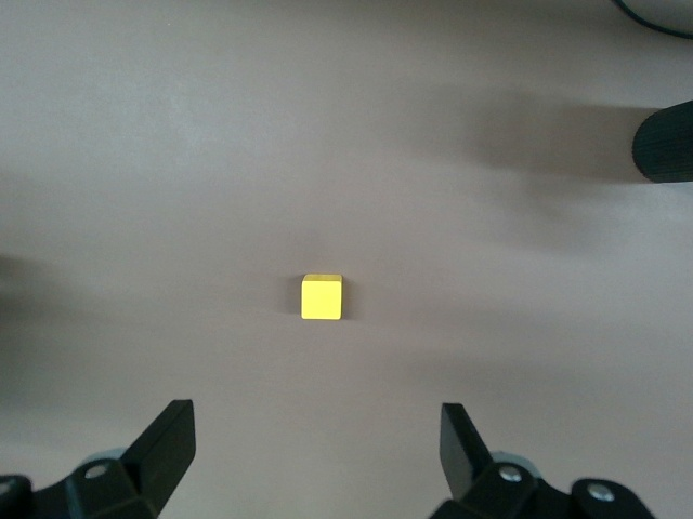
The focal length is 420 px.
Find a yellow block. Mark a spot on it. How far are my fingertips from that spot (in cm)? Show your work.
Where the fingertips would meet: at (321, 413), depth ≈ 16.4 cm
Yellow block: at (321, 289), depth ≈ 52.3 cm
Ahead = object depth - fingertip depth = 52.3 - 16.4 = 35.9 cm
Right of the fingertips ≈ -2.4 cm
Down from the fingertips ≈ -2.5 cm
Total distance = √(ahead² + right² + down²) = √(35.9² + (-2.4)² + (-2.5)²) = 36.1 cm
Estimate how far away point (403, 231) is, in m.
0.561
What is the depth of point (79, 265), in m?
0.568
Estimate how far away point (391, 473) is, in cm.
61.4
